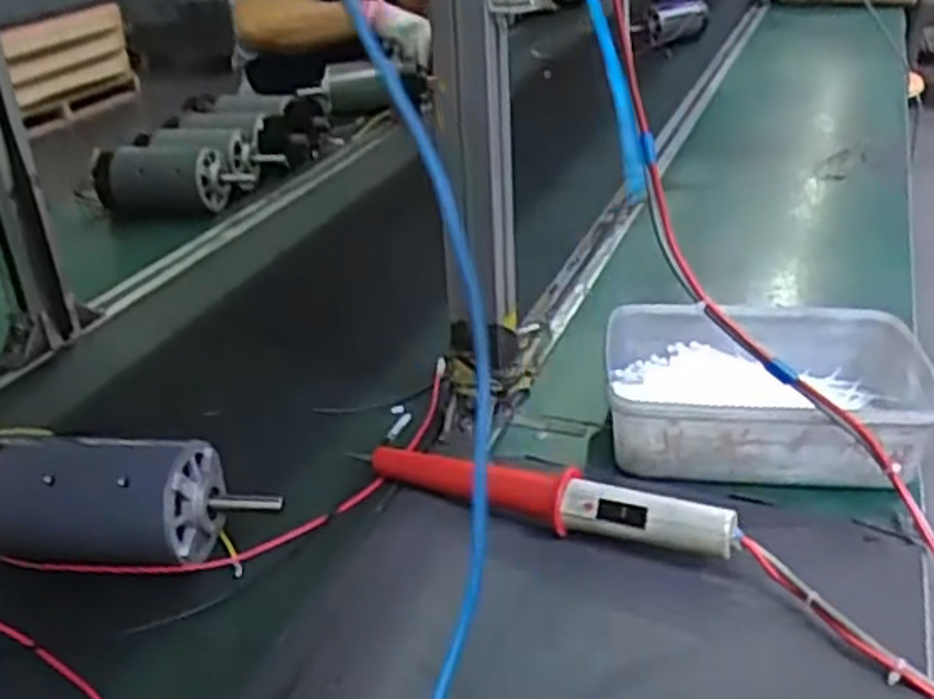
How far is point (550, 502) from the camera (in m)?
0.597
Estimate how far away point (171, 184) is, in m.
1.221
